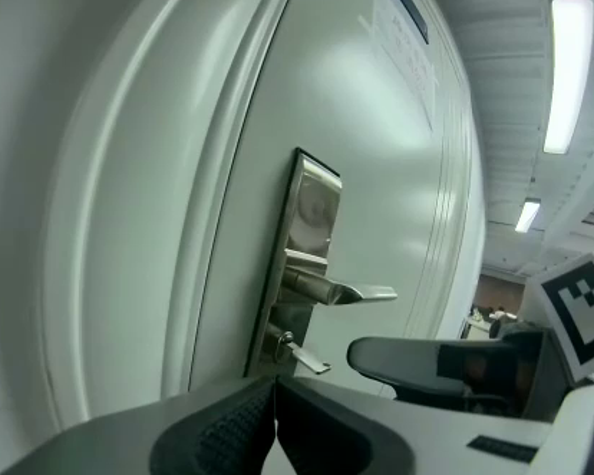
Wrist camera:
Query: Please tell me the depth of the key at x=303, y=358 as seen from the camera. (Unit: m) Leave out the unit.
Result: 0.211
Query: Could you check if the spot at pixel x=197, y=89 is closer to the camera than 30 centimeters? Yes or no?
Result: Yes.
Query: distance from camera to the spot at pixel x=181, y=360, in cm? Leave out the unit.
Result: 14.5
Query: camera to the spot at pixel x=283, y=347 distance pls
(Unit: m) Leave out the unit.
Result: 0.213
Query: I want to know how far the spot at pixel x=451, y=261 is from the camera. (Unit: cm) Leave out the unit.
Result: 78.9
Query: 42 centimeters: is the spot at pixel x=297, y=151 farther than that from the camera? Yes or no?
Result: No.
